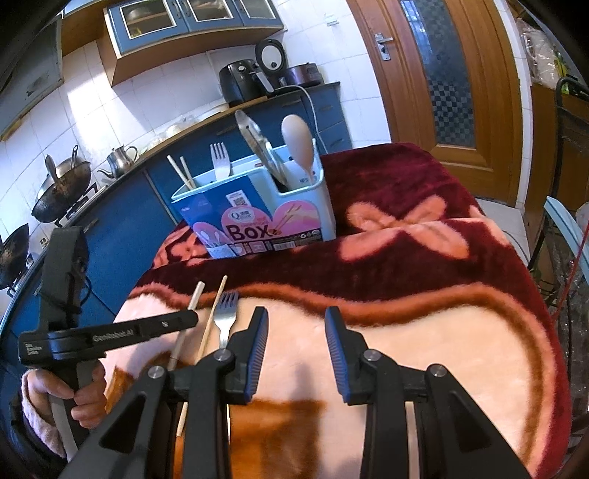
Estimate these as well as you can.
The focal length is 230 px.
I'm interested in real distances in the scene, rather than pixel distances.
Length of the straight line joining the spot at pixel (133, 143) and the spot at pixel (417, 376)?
133.1 cm
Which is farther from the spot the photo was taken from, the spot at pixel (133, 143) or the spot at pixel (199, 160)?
the spot at pixel (133, 143)
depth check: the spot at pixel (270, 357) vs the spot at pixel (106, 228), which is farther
the spot at pixel (106, 228)
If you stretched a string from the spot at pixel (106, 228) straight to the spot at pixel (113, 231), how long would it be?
3.0 cm
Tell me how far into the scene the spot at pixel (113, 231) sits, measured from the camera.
52.9 cm
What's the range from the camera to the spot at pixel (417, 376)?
6.9 cm
